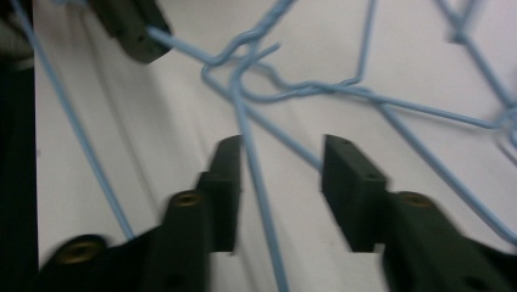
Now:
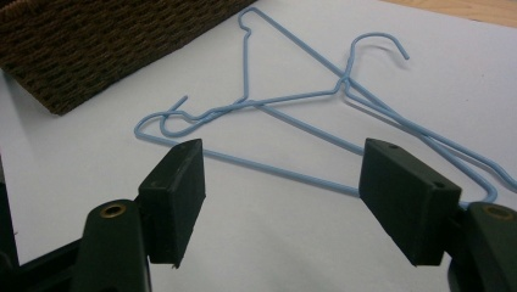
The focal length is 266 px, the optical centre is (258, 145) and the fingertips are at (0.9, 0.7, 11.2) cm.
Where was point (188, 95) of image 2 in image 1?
[282, 43]
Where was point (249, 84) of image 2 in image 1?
[366, 62]
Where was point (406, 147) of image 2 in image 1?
out of view
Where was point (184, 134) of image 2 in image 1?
[265, 102]
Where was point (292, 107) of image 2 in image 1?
[420, 122]
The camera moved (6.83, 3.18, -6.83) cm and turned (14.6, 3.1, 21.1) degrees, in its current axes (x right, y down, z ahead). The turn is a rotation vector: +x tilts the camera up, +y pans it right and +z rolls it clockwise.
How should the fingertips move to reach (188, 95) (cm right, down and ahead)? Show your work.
Match in image 1: (282, 43)
Lens distortion: small
Without the rotation = (282, 43) rotated by (-14.6, -3.1, -21.1) degrees = (243, 115)
Parallax in x = 243 - 188 = 55 px
Pixels from centre = 243 - 258 = -15 px
Depth = (focal length · move right - pixels from centre · move ahead) / parallax = (266 · 6.83 - (-15) · (-6.83)) / 55 = (1816.78 - 102.45) / 55 = 1714.33 / 55 = 31.2 cm
Right of the camera = (x - centre x) · depth / focal length = (188 - 258) · 31.2 / 266 = -8.2 cm
Down from the camera = (y - centre y) · depth / focal length = (95 - 145) · 31.2 / 266 = -5.9 cm
Offset = (right, down, depth) - fingertips = (-8.2, -5.9, 31.2) - (0.9, 0.7, 11.2) = (-9.1, -6.6, 20.0) cm
If I closed now, would that point be between the fingertips? no
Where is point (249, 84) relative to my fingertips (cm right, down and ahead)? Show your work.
Match in image 1: (366, 62)
Lens distortion: small
Without the rotation = (366, 62) rotated by (-14.6, -3.1, -21.1) degrees = (322, 104)
Parallax in x = 322 - 249 = 73 px
Pixels from centre = 322 - 258 = 64 px
Depth = (focal length · move right - pixels from centre · move ahead) / parallax = (266 · 6.83 - 64 · (-6.83)) / 73 = (1816.78 - (-437.12)) / 73 = 2253.9 / 73 = 30.9 cm
Right of the camera = (x - centre x) · depth / focal length = (249 - 258) · 30.9 / 266 = -1.0 cm
Down from the camera = (y - centre y) · depth / focal length = (84 - 145) · 30.9 / 266 = -7.1 cm
Offset = (right, down, depth) - fingertips = (-1.0, -7.1, 30.9) - (0.9, 0.7, 11.2) = (-1.9, -7.8, 19.7) cm
If I closed now, would that point be between the fingertips? no
